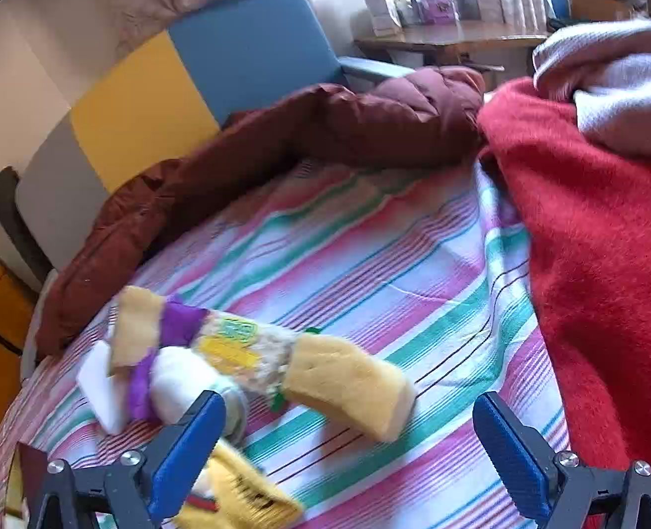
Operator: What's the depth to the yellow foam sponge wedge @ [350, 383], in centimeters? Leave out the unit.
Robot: 11.6
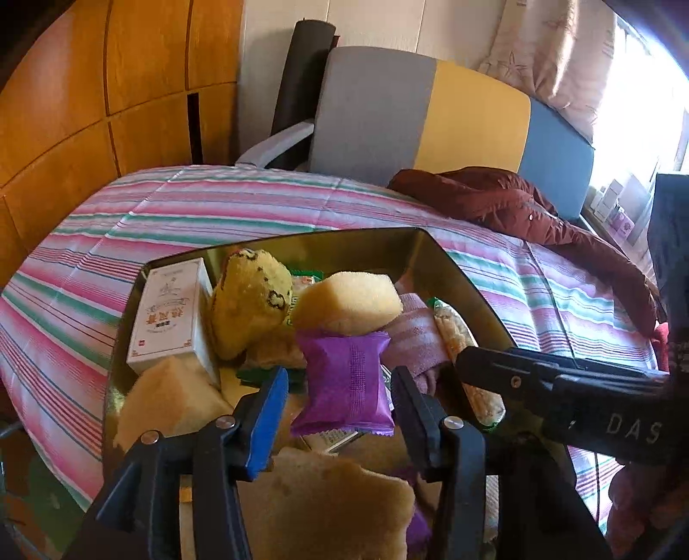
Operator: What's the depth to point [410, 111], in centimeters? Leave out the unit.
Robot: 70.1
